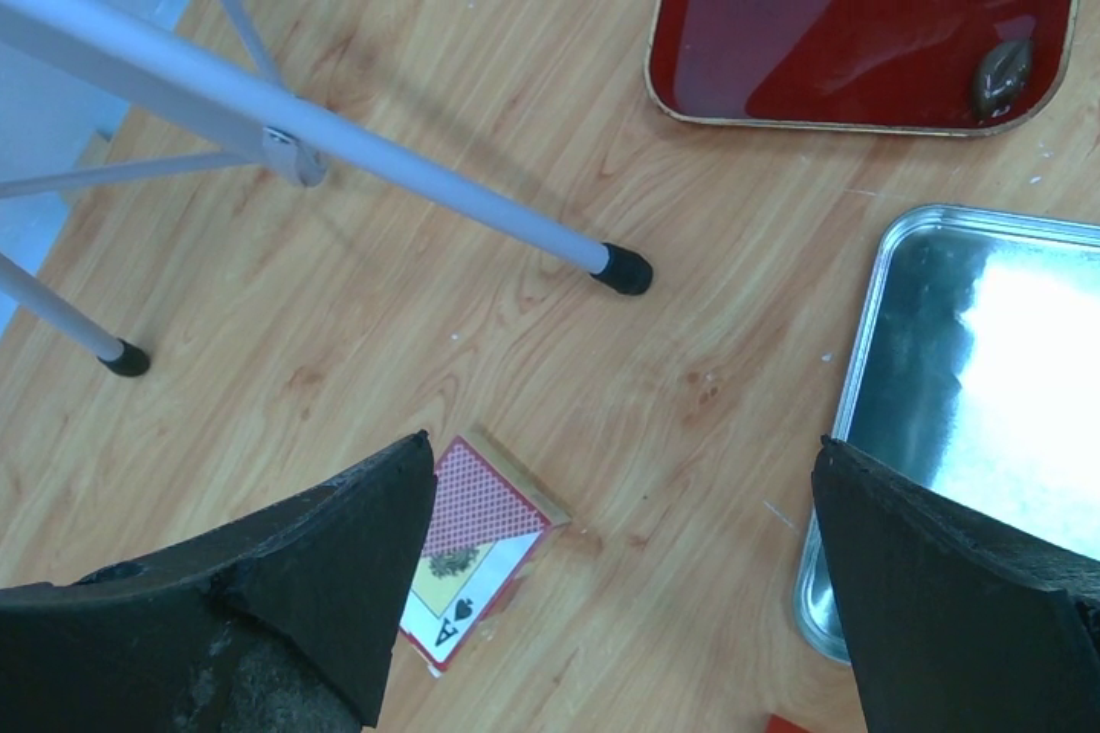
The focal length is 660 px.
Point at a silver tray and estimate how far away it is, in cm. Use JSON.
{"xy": [1056, 388], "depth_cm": 25.1}
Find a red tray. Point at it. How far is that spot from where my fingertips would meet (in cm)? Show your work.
Where the fingertips would meet: pixel (622, 450), depth ~ 14.9 cm
Red tray: pixel (825, 64), depth ~ 29.0 cm
Ahead = object depth - fingertip depth = 29.0 - 14.9 = 14.1 cm
Right of the fingertips ~ 8.8 cm
Down from the fingertips ~ -15.3 cm
Total distance = sqrt(ahead**2 + right**2 + down**2) = sqrt(14.1**2 + 8.8**2 + (-15.3)**2) = 22.6 cm
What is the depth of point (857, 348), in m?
0.273
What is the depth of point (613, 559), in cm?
30.2
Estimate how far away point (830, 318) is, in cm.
28.2
